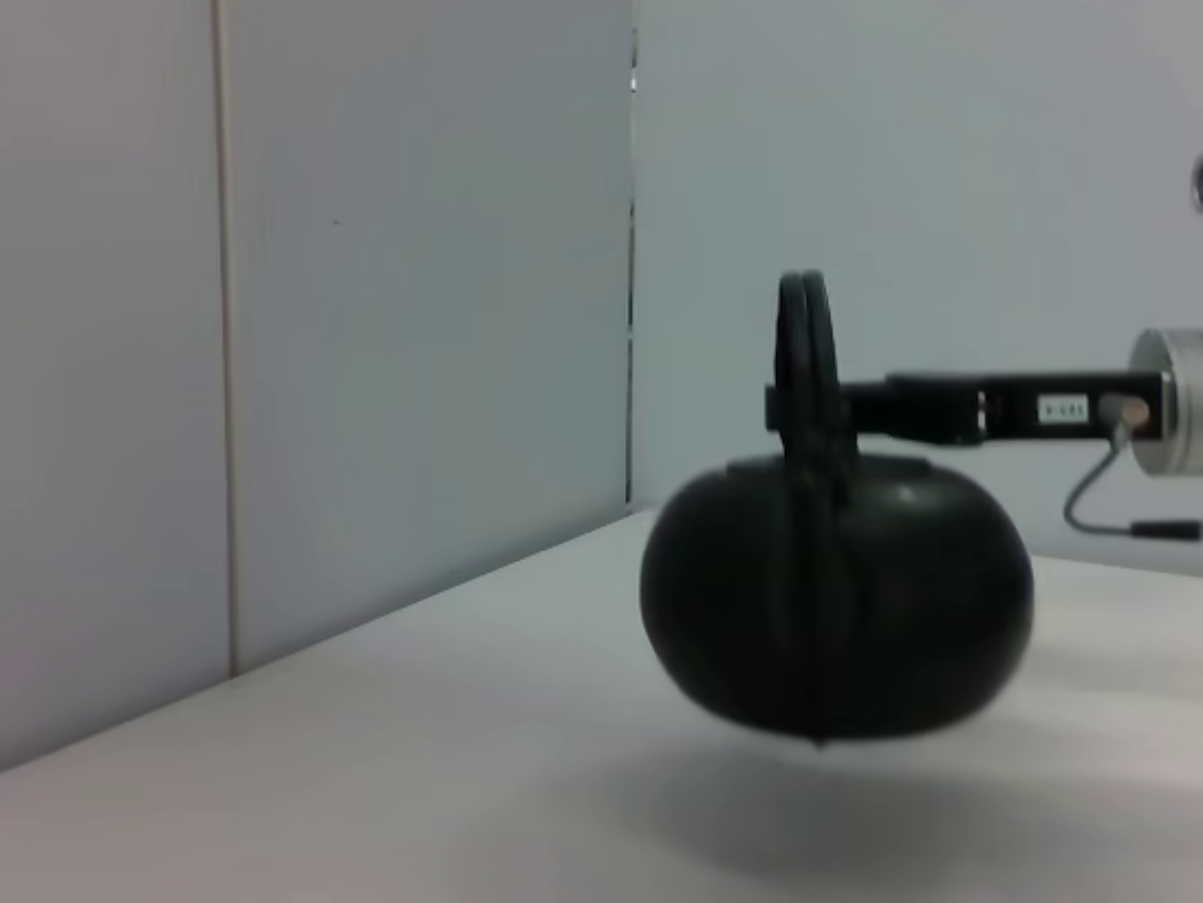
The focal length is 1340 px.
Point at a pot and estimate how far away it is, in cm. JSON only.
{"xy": [836, 604], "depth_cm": 37.9}
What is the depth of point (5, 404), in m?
0.52
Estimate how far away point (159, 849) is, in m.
0.46
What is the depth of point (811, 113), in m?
0.88
